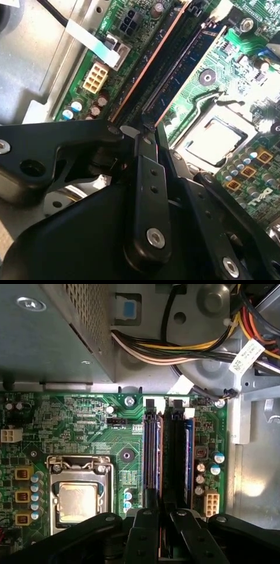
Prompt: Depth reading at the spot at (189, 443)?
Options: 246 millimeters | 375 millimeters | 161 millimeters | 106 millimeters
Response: 161 millimeters

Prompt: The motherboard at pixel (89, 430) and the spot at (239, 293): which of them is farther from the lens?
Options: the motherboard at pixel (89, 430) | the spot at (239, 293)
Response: the motherboard at pixel (89, 430)

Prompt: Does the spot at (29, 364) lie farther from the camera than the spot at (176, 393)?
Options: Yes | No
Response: No

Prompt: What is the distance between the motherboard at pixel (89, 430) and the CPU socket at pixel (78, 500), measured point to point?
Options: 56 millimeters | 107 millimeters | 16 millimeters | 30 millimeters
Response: 56 millimeters

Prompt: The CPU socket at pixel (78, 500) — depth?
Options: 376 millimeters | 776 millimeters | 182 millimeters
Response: 182 millimeters

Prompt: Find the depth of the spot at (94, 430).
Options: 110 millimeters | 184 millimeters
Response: 184 millimeters

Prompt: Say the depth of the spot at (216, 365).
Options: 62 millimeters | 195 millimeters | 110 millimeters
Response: 195 millimeters

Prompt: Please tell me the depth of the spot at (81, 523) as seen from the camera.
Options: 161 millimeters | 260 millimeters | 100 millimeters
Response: 100 millimeters

